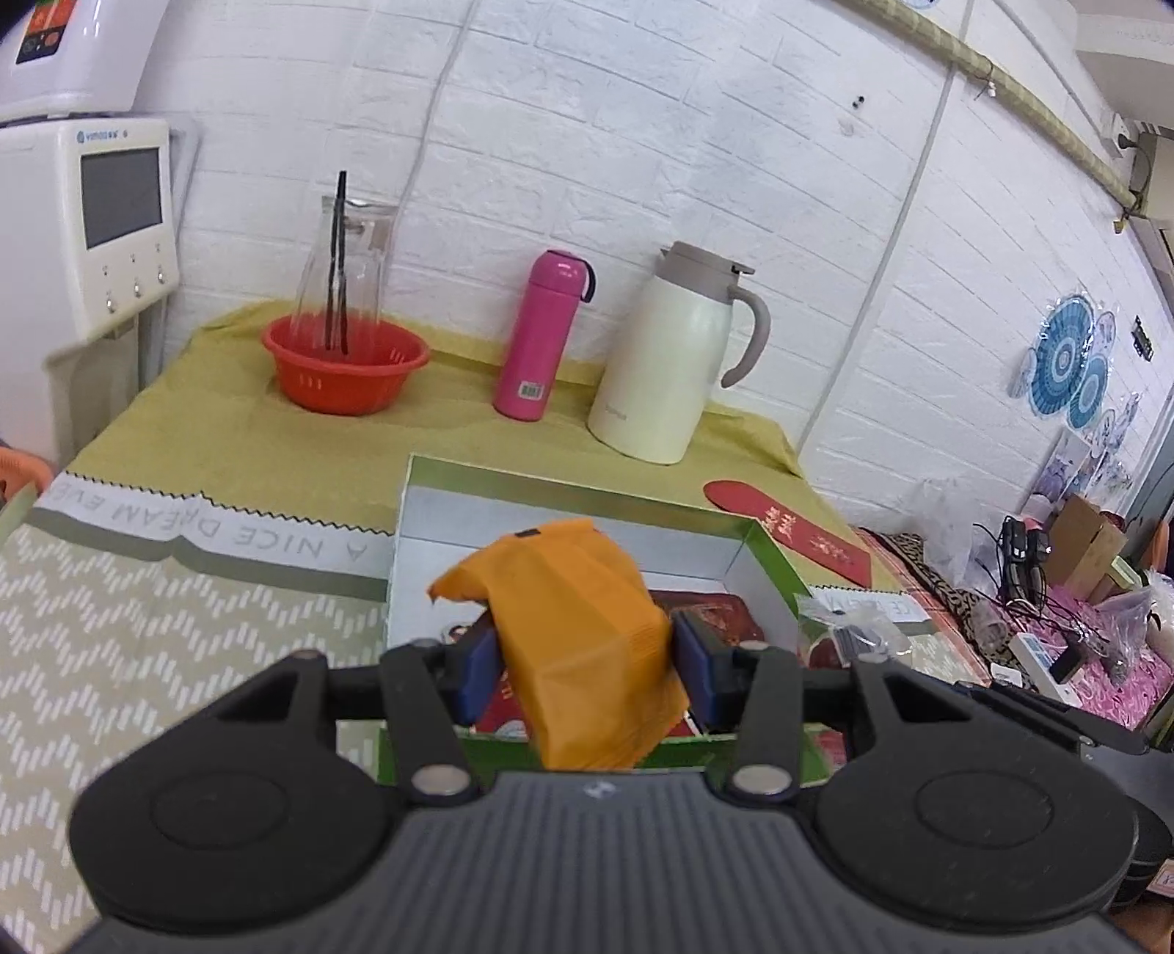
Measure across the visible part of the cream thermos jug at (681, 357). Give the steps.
Real size ≈ 26.0 cm
Edges: (630, 455), (732, 261)
Size in pixels = √((732 − 630)² + (455 − 261)²) = 219 px
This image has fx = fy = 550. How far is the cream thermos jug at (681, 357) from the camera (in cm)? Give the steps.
Distance = focal length × real size ÷ size in pixels = 550 × 26.0 ÷ 219 = 65.3 cm
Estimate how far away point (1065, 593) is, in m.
1.041
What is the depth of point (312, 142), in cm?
46.9
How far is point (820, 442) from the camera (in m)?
0.868
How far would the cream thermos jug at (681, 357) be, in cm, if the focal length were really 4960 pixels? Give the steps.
Distance = focal length × real size ÷ size in pixels = 4960 × 26.0 ÷ 219 = 588.9 cm
